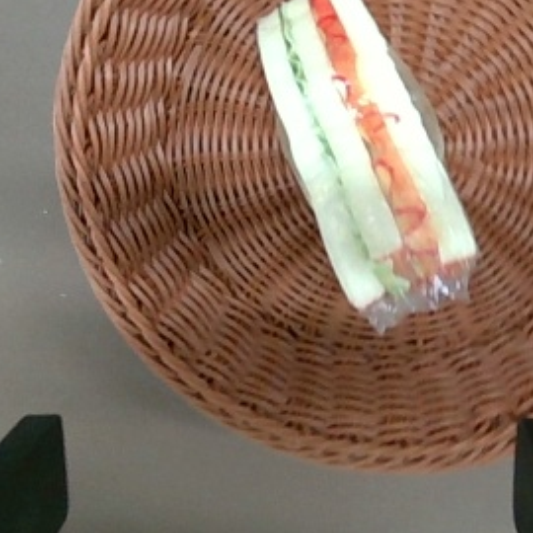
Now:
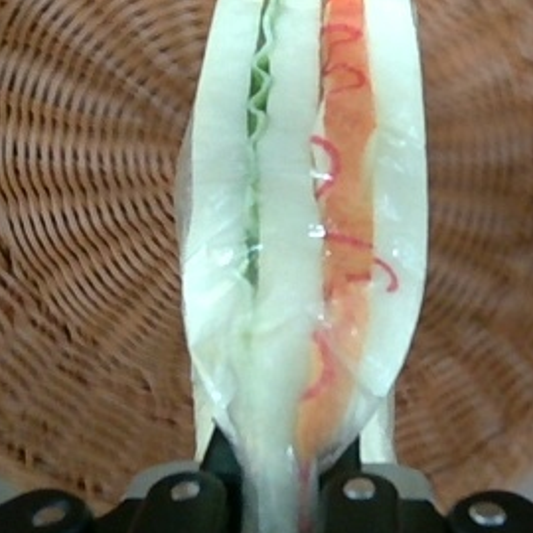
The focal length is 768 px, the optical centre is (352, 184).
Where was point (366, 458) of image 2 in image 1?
moved
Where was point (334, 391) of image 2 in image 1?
moved
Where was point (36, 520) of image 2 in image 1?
on the gripper
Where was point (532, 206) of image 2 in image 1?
out of view
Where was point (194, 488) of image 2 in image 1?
on the gripper
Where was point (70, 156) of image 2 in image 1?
[259, 186]
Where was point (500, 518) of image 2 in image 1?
on the gripper
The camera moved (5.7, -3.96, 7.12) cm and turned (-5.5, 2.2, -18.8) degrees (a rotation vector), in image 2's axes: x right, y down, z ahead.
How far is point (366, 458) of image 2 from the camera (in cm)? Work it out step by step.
In image 1: it moved, so can't triangulate
Depth by eye ≈ 13.3 cm
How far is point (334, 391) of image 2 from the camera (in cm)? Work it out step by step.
In image 1: it moved, so can't triangulate
Depth by eye ≈ 13.5 cm
